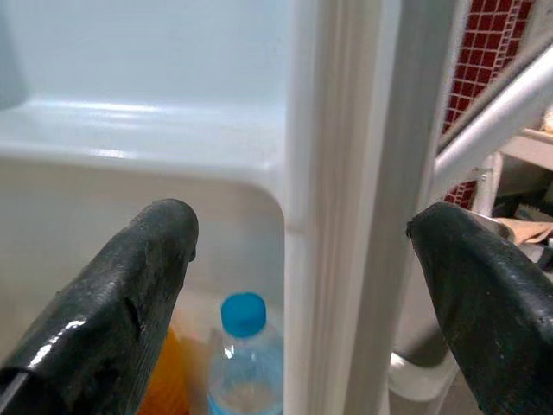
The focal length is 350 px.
How far is pixel column 10, row 71 beyond pixel column 370, row 362 as seen from the camera?
A: 7.5 centimeters B: 3.6 centimeters

B: 3.6 centimeters

Between pixel column 352, row 119 and pixel column 10, row 71, what's the distance?
A: 46.4 centimeters B: 23.9 centimeters C: 175.2 centimeters D: 90.2 centimeters

B: 23.9 centimeters

Estimate, in the real 3D scene, the distance from pixel column 164, row 254 to pixel column 169, row 27.
A: 155.7 centimeters B: 15.9 centimeters C: 34.0 centimeters D: 72.8 centimeters

B: 15.9 centimeters

I'd like the distance from the camera to pixel column 169, row 27.
A: 18.9 centimeters B: 8.7 centimeters

A: 18.9 centimeters

How far away does pixel column 164, row 254 sit from the point where this was shot?
A: 1.8 centimeters B: 7.8 centimeters C: 3.7 centimeters

B: 7.8 centimeters

Of pixel column 139, row 283 and pixel column 131, row 152, which sits deeper in the scene?
A: pixel column 139, row 283 B: pixel column 131, row 152

B: pixel column 131, row 152

What is the direct line distance between pixel column 131, row 152 and pixel column 370, row 362?
A: 3.7 centimeters B: 7.9 centimeters C: 17.2 centimeters

C: 17.2 centimeters

depth of pixel column 352, row 119
A: 12.4 centimeters B: 19.7 centimeters

A: 12.4 centimeters

